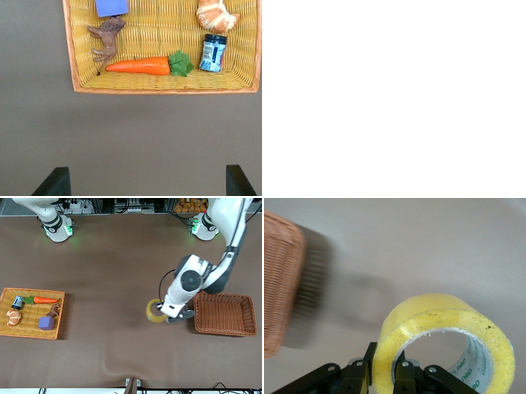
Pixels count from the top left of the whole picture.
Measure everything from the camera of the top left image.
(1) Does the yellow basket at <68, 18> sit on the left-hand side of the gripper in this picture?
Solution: yep
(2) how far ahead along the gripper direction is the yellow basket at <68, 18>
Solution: 38.1 centimetres
